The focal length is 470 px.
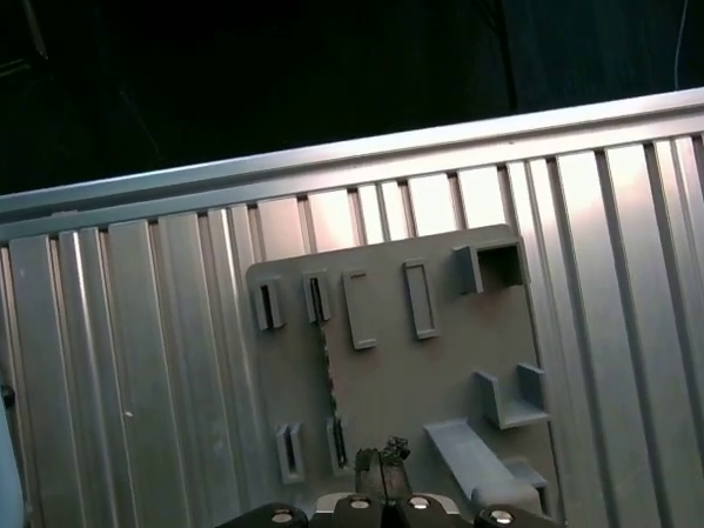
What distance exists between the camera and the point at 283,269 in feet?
1.167

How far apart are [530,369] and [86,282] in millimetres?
342

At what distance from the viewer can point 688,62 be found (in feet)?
3.871

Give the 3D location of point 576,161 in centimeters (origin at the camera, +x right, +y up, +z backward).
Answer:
(17.7, 8.1, -36.9)

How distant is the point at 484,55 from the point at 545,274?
0.990m

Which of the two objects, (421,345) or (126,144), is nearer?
(421,345)

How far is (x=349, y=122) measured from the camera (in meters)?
1.162

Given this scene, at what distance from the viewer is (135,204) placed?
1.193ft

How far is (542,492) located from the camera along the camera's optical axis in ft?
1.030

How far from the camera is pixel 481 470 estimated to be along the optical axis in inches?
9.99

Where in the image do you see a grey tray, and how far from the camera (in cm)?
[441,371], 35.1 cm

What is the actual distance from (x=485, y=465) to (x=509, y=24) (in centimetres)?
121.8

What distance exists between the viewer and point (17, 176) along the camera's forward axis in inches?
45.56

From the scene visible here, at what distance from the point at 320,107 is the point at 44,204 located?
2.924 ft

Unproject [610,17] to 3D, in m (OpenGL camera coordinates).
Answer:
(0.659, 0.629, -1.192)

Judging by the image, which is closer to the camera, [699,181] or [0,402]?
[0,402]

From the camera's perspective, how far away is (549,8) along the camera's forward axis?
1.194 meters
